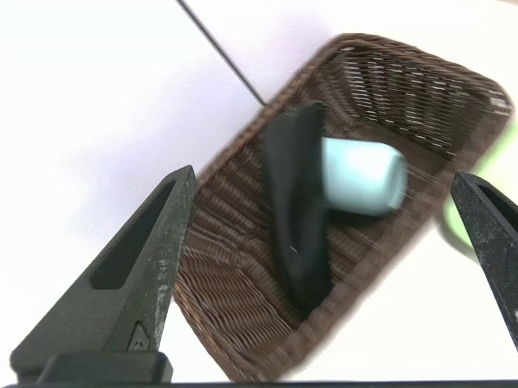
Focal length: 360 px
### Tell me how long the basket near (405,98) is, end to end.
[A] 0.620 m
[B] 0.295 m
B

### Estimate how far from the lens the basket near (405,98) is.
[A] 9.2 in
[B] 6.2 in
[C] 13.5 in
C

